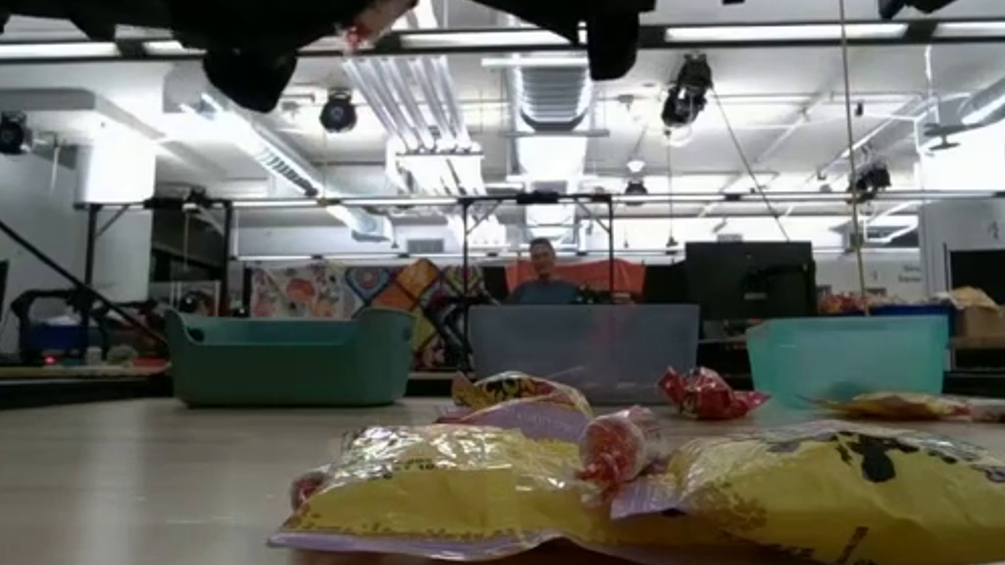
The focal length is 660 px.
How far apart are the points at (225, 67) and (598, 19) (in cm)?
20.4
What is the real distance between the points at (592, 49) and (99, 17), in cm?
22.9
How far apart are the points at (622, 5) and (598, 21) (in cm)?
3.4
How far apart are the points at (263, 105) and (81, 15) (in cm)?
9.3
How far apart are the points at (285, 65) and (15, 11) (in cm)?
12.2
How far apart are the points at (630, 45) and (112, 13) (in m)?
0.242
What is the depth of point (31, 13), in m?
0.282
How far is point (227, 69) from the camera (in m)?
0.335
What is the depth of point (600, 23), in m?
0.371
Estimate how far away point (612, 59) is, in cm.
35.8
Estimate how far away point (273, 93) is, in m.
0.343
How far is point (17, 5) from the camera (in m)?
0.276
